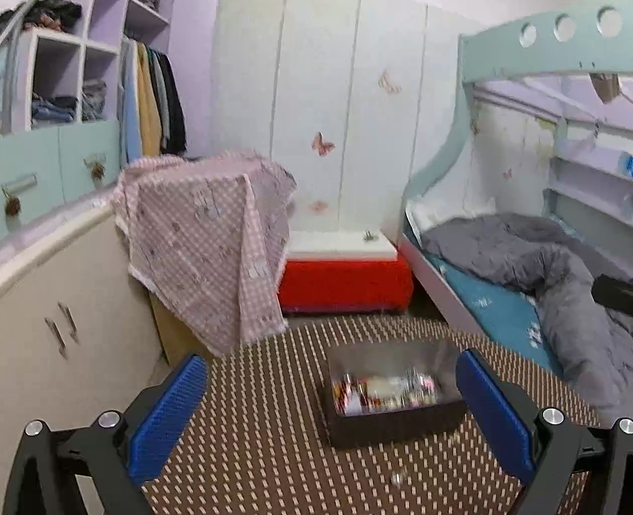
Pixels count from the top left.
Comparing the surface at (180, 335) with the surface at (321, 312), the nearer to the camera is the surface at (180, 335).
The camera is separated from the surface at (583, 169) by 1.4 m.
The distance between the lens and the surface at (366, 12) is 1.3 m.
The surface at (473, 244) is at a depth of 1.3 m.
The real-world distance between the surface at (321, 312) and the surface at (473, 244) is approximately 0.8 m.
